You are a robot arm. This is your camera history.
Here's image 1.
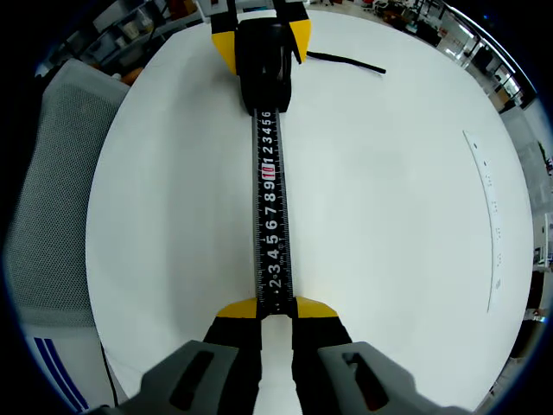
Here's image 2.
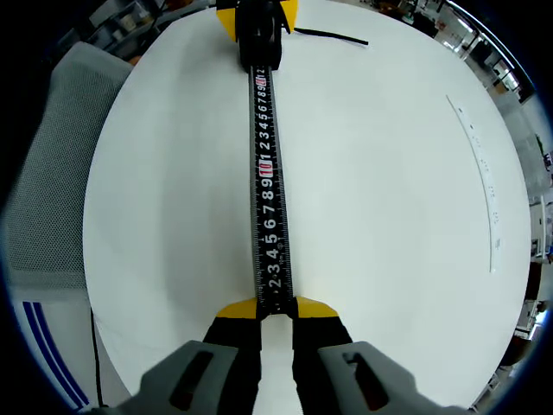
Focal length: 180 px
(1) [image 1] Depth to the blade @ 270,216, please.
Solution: 125 mm
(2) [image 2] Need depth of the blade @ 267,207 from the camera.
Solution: 123 mm
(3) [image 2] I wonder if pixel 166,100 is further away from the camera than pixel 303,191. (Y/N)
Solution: Y
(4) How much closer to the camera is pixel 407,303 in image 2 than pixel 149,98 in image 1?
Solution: 62 mm
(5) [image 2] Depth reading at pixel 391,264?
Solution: 127 mm
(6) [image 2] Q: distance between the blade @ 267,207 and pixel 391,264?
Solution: 112 mm
